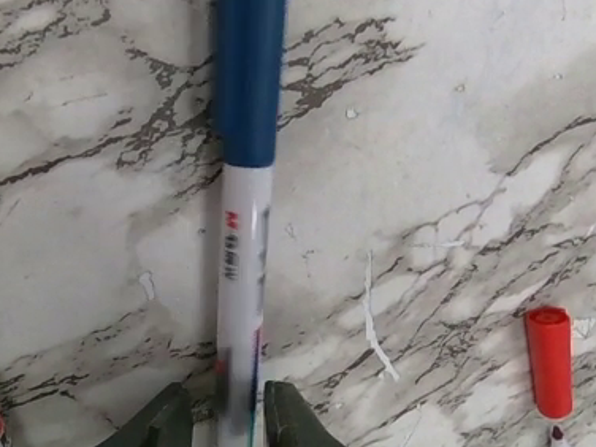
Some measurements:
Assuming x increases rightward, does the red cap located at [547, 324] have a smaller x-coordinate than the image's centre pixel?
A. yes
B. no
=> B. no
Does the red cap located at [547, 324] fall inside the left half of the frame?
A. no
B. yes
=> A. no
